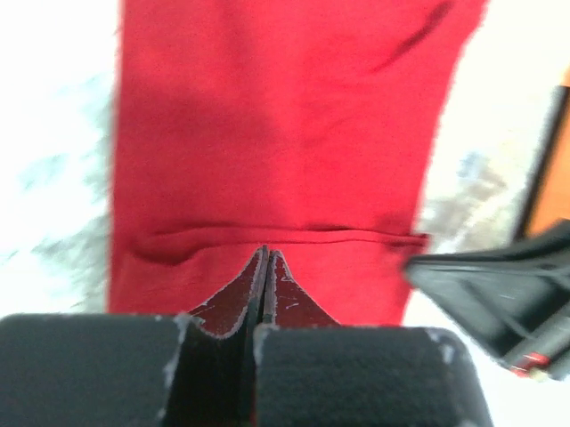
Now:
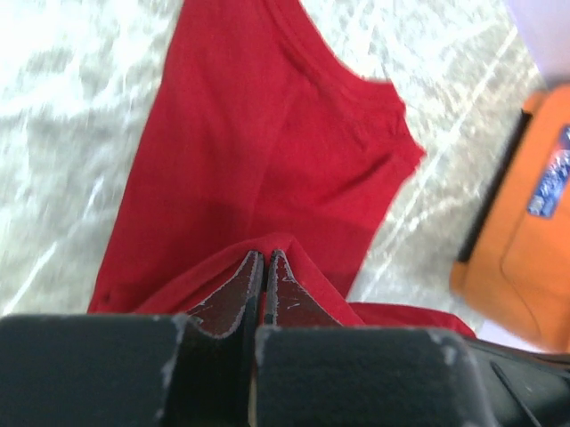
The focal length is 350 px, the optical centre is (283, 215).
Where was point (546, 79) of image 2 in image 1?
out of view
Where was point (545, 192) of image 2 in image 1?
out of view
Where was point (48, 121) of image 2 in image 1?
[52, 242]
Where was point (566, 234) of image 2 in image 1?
out of view
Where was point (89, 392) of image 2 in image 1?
on the gripper
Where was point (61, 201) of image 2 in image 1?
hidden
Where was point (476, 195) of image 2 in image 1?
[519, 187]
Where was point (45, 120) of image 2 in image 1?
[49, 242]
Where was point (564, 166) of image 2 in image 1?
out of view
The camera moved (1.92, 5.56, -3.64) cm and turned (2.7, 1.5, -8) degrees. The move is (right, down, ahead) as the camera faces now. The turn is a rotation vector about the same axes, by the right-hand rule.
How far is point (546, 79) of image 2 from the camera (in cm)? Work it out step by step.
In image 1: out of view, so can't triangulate
Depth by eye ≈ 50.5 cm
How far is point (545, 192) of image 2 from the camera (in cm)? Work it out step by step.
In image 1: out of view, so can't triangulate
Depth by eye ≈ 43.6 cm
